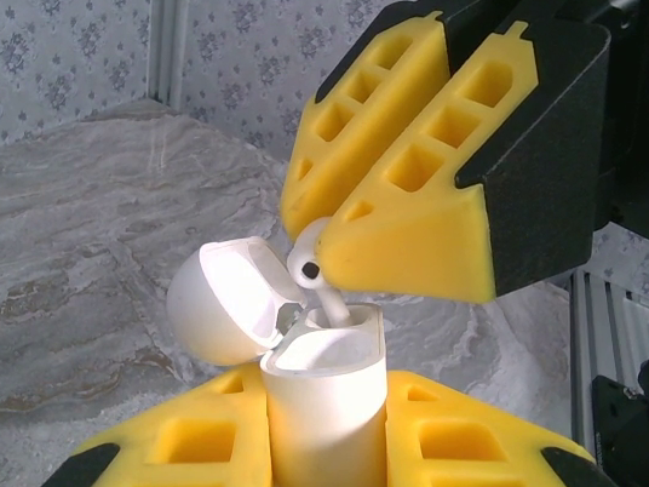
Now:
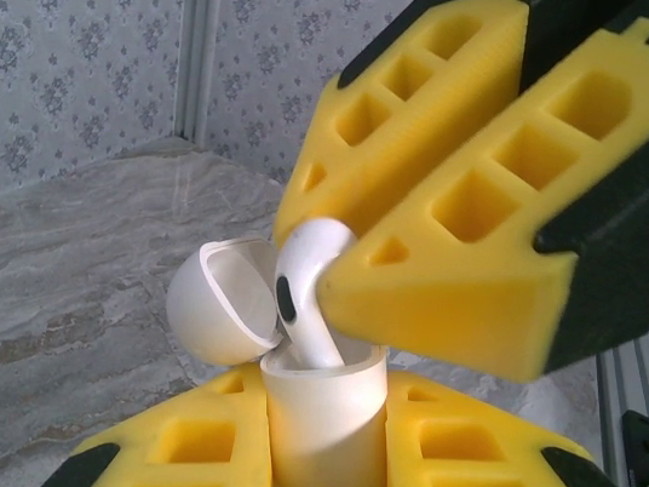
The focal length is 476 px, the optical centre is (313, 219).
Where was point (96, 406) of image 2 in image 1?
[58, 375]
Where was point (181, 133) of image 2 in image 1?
[154, 96]
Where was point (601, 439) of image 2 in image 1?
[570, 404]
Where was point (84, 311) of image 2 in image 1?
[47, 279]
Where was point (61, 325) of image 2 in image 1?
[22, 293]
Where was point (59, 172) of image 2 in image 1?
[24, 135]
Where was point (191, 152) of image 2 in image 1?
[165, 115]
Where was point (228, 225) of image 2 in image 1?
[201, 191]
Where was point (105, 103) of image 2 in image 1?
[72, 62]
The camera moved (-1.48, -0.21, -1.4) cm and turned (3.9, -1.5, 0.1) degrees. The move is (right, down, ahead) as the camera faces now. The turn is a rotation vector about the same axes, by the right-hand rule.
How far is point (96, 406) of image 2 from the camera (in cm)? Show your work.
In image 1: (58, 375)
Lens distortion: small
With the camera's turn undone = (58, 375) rotated by (-3.9, 1.5, -0.1) degrees = (68, 410)
Parallax in x = 68 - 96 = -28 px
Pixels from centre = 68 - 313 = -245 px
Depth = (focal length × move right - pixels from centre × move ahead) / parallax = (476 × (-1.48) - (-245) × (-1.4)) / (-28) = (-704.48 - 343) / (-28) = -1047.48 / (-28) = 37.4 cm
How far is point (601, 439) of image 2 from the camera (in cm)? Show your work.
In image 1: (570, 404)
Lens distortion: small
With the camera's turn undone = (570, 404) rotated by (-3.9, 1.5, -0.1) degrees = (595, 445)
Parallax in x = 595 - 601 = -6 px, too small to triangulate
Depth by eye ≈ 46.2 cm
